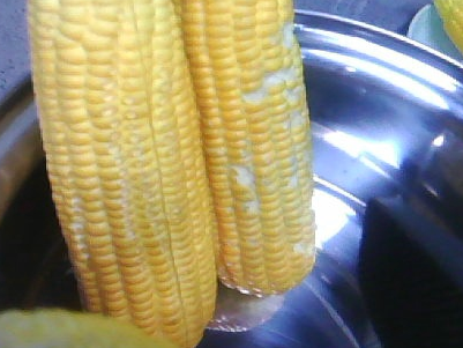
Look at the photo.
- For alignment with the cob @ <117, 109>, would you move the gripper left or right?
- left
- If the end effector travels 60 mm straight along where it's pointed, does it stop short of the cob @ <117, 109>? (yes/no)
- no
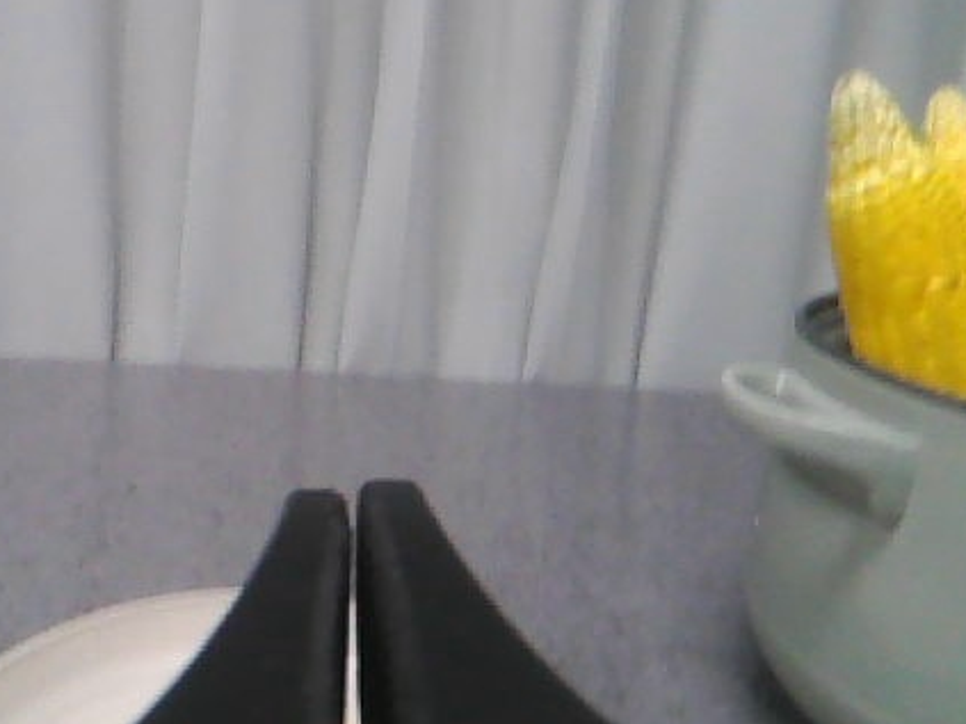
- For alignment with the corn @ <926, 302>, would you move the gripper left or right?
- right
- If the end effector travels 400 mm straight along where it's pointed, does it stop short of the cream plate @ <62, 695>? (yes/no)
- no
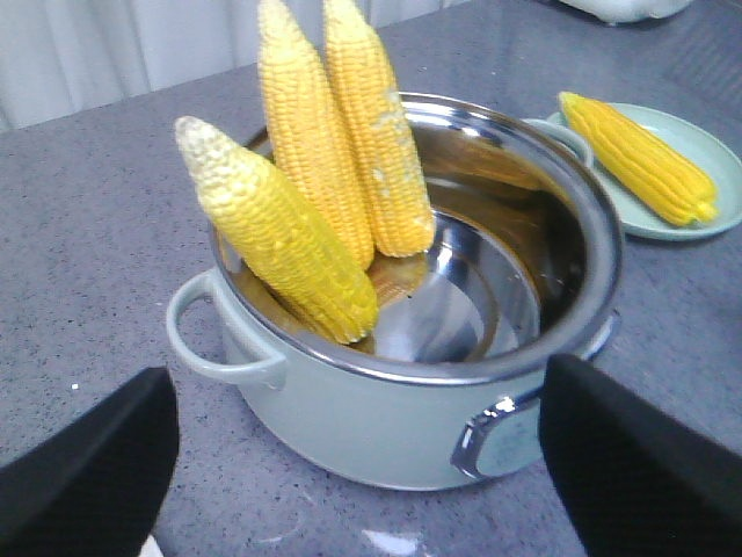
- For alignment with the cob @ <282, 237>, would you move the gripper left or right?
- left
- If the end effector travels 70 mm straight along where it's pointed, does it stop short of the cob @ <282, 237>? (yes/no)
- yes
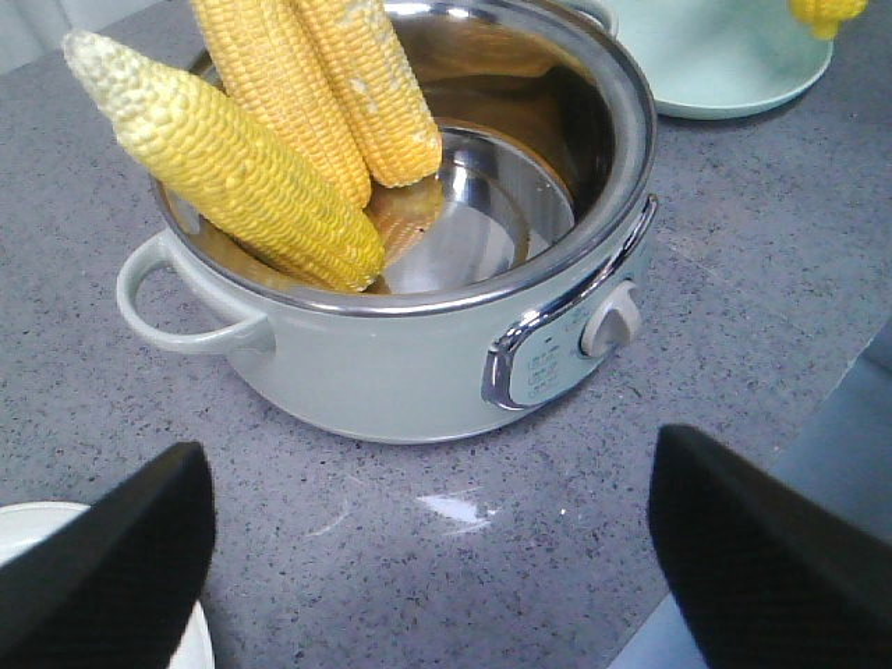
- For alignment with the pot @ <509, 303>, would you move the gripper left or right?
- right
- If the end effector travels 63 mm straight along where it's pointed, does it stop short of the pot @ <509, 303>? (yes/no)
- yes
